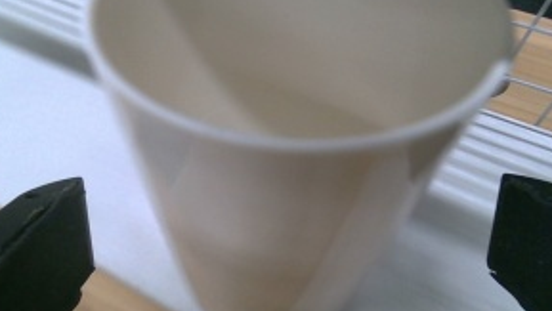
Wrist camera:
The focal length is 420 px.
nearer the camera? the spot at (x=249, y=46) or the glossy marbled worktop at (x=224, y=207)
I don't see any glossy marbled worktop in this image.
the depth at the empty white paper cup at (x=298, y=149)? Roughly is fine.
5cm.
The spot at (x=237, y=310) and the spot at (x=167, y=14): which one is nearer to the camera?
That would be the spot at (x=167, y=14).
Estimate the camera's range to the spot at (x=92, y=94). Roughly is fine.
The depth is 20cm.
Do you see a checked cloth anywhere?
no
